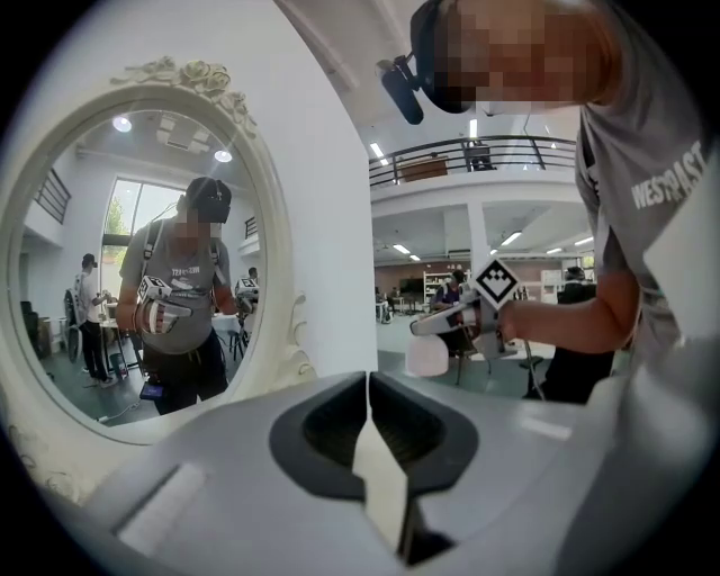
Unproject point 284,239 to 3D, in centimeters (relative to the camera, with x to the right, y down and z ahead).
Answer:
(-17.1, -11.2, 34.2)

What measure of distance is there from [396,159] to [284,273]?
10.968ft

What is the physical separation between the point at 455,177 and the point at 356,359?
275.2 cm

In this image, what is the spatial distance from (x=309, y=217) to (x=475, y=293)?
1.392 ft

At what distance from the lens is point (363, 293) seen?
821 millimetres

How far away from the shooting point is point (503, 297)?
20.7cm

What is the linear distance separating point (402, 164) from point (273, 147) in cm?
302.8

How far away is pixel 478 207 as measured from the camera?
82.16 inches

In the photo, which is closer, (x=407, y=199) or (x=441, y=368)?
(x=441, y=368)

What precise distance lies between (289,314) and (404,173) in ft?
10.121

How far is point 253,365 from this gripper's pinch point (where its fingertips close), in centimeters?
29.9

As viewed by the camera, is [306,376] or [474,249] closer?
[306,376]

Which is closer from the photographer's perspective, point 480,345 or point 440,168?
point 480,345

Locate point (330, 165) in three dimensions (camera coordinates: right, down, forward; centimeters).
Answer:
(-11.6, -44.2, 51.8)

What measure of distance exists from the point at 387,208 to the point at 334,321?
7.808 feet

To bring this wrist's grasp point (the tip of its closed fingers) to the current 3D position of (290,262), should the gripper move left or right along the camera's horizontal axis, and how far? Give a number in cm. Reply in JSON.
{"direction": "left", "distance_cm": 17.0}

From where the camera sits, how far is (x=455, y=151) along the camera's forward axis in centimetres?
224.6

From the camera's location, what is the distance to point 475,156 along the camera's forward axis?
215.5cm

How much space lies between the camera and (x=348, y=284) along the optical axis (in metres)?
0.654

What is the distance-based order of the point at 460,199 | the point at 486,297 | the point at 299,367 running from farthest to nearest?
the point at 460,199 > the point at 299,367 > the point at 486,297

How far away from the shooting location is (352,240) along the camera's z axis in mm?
698

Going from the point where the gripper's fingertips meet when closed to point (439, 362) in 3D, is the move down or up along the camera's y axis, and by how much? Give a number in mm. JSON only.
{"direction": "down", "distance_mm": 73}

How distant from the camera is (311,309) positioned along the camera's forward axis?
440 mm

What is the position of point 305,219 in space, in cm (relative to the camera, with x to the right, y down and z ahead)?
(-15.0, -18.5, 41.3)

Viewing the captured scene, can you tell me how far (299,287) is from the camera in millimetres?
397

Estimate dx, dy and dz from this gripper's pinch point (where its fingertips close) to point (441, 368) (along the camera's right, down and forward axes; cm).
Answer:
(13.0, 8.4, 15.8)

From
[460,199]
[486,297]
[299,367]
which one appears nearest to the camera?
[486,297]
